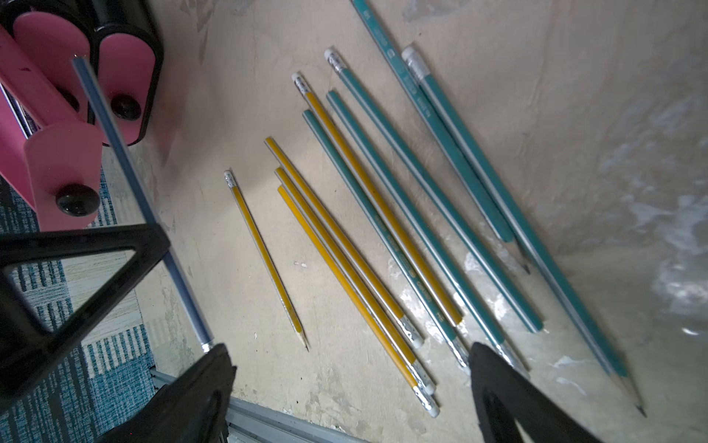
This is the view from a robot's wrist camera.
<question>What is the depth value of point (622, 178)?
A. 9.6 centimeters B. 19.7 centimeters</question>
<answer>A</answer>
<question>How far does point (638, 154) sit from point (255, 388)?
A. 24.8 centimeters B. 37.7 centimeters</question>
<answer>B</answer>
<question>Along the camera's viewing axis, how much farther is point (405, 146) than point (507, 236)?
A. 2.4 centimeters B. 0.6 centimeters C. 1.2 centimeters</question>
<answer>A</answer>
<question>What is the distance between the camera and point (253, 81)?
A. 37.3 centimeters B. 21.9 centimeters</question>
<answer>B</answer>
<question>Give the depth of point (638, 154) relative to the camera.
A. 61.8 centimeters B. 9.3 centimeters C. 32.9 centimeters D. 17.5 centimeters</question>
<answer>B</answer>
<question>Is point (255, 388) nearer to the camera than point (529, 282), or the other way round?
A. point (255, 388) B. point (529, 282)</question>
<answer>B</answer>
